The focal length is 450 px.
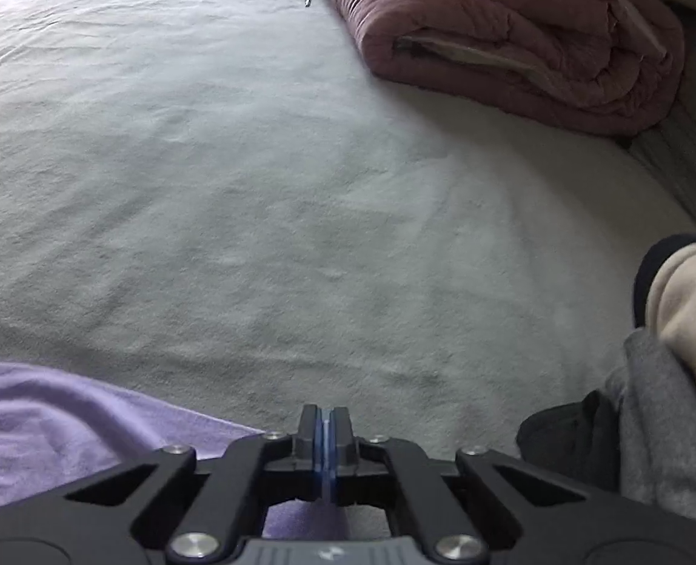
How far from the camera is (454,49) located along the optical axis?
49.6 cm

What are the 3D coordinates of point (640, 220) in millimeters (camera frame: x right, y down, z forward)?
(314, -70, 408)

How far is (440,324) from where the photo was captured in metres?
0.232

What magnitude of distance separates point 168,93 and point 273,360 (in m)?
0.295

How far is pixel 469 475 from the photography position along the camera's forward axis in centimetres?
8.1

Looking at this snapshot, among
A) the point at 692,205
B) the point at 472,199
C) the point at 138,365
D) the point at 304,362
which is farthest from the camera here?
the point at 692,205

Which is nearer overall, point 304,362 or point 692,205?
point 304,362

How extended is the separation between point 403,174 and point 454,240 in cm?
7.7

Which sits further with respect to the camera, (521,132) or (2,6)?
(2,6)

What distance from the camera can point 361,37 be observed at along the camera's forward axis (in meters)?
0.502

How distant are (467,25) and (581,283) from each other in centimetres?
37.3

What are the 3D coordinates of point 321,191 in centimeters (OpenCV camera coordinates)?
(-1.7, -6.0, 29.4)

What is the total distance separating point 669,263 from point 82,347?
0.248 metres

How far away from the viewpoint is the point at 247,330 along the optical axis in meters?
0.201

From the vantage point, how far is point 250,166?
29.7 cm

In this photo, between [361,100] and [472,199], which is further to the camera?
[361,100]

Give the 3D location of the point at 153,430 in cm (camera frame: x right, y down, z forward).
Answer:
(-7.4, 5.6, 15.4)

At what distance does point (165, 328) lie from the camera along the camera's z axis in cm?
19.0

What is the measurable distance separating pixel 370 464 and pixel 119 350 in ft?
0.427

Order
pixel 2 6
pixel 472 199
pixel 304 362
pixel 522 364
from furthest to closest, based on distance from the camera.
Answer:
pixel 2 6, pixel 472 199, pixel 522 364, pixel 304 362

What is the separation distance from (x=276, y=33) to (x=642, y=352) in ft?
1.990

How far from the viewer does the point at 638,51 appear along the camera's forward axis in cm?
50.6

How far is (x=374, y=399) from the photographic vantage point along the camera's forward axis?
19.2 centimetres
